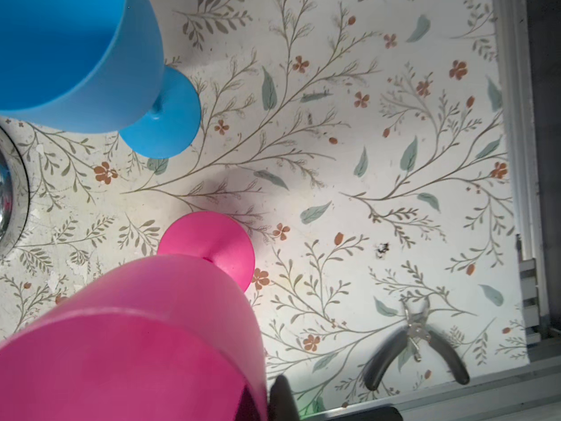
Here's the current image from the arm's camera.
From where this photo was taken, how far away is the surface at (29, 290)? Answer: 259mm
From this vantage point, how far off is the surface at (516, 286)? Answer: 302mm
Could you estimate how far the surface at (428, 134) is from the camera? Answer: 287mm
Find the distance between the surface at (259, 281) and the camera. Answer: 279mm
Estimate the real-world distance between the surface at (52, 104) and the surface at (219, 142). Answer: 170mm
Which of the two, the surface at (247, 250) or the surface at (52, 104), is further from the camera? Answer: the surface at (247, 250)
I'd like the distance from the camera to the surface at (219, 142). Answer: 270mm
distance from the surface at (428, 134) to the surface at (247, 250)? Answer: 196mm
